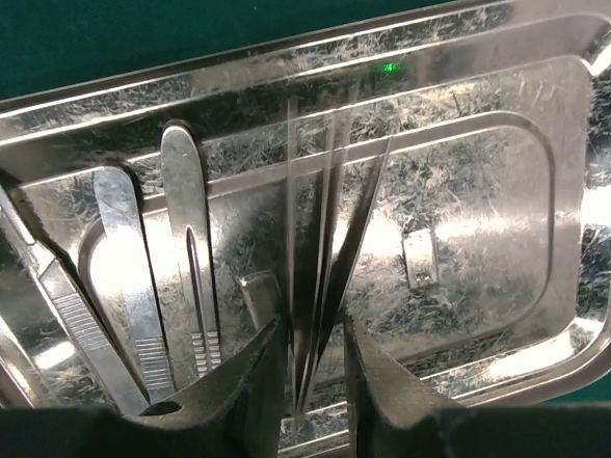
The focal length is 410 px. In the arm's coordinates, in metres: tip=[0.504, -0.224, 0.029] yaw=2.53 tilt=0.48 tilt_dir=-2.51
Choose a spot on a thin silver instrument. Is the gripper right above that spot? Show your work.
Thin silver instrument: pixel (56, 285)
Going straight down, the gripper lands at: (315, 312)
Error right in the picture ≈ -0.085 m
Error up in the picture ≈ 0.019 m
Picture right, in the arm's axes = (cos(yaw), sin(yaw)) = (cos(2.53), sin(2.53)) = (-0.819, 0.574)
Picture up, in the arm's axes = (-sin(yaw), cos(yaw)) = (-0.574, -0.819)
Move = error right × picture right + error up × picture up = -0.085 × (-0.819, 0.574) + 0.019 × (-0.574, -0.819) = (0.059, -0.064) m
Target = tip + move = (0.504, -0.224) + (0.059, -0.064) = (0.563, -0.288) m
Length of the move = √(0.059² + (-0.064)²) = 0.087 m
Lined up (within 0.02 m)? 0.087 ≥ 0.02, so no
